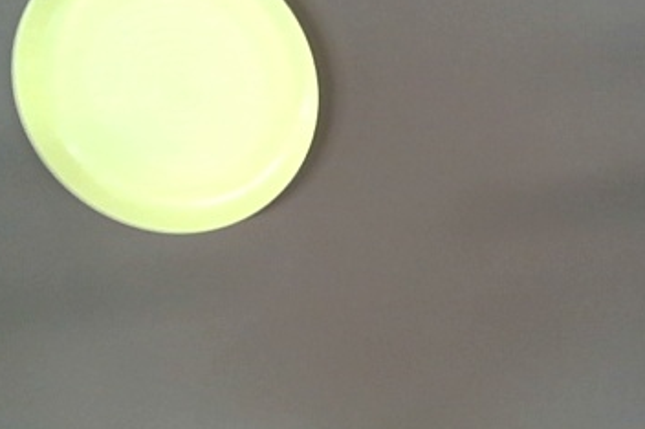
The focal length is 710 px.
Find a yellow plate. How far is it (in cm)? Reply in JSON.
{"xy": [163, 76], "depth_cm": 44.6}
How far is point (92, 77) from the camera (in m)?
0.443
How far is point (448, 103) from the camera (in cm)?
46.2
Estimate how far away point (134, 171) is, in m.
0.467
